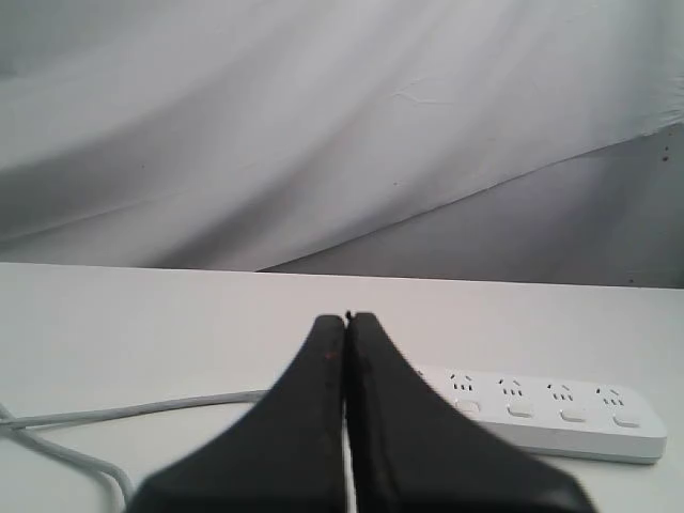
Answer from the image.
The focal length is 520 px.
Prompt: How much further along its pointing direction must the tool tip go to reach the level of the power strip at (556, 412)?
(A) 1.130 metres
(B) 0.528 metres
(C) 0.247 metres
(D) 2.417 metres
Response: (C)

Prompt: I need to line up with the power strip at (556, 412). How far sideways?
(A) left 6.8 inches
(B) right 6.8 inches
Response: (B)

